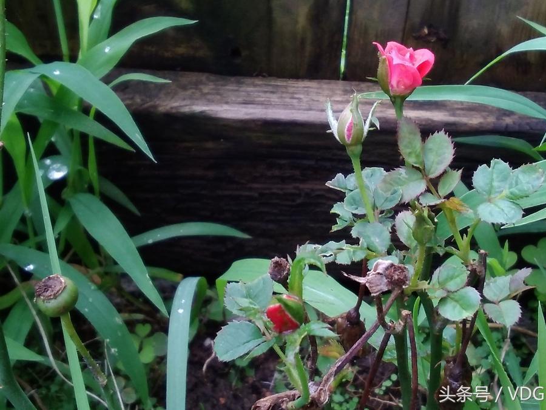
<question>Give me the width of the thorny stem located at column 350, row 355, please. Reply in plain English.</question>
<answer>4 mm wide.</answer>
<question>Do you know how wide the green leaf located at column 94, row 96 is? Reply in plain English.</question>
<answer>Approximately 14 mm.</answer>
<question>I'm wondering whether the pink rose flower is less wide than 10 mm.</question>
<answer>No</answer>
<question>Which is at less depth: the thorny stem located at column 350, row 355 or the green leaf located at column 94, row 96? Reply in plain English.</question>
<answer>Pretty sure it's the thorny stem.</answer>
